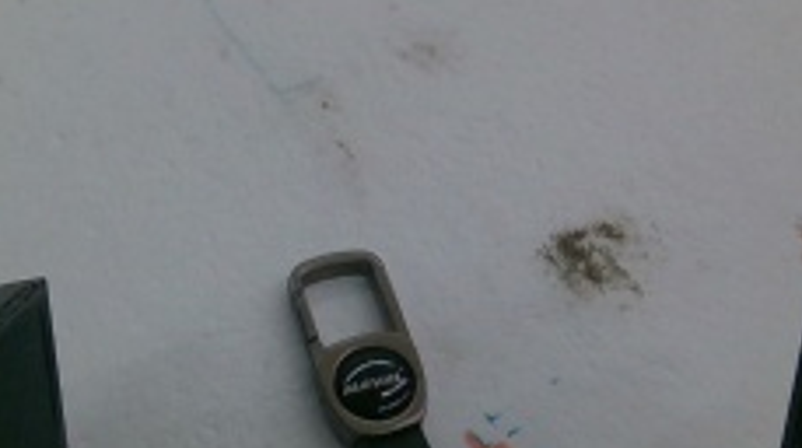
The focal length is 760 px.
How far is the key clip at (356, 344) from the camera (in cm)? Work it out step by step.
Physical size: about 1.9 cm
Edges: (313, 358), (403, 329)
Size in the image = sqrt((403 - 313)^2 + (358 - 329)^2) = 95 px
Distance from the camera = focal length * physical size / size in the image = 760 * 1.9 / 95 = 15.2 cm
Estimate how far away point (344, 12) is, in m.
0.214
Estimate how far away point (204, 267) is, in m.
0.168
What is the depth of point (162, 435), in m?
0.148
